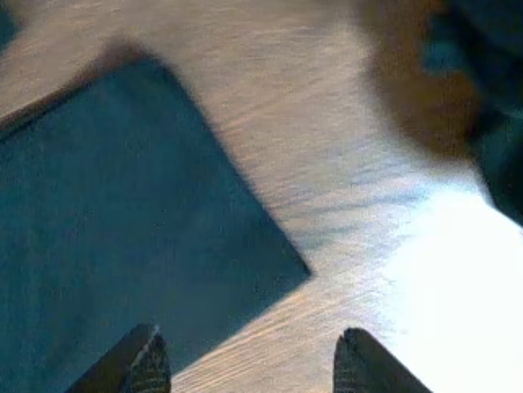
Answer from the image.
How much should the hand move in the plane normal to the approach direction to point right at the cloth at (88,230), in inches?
Left: 2.9 in, then down: 2.2 in
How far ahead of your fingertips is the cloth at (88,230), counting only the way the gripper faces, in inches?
5.2 in
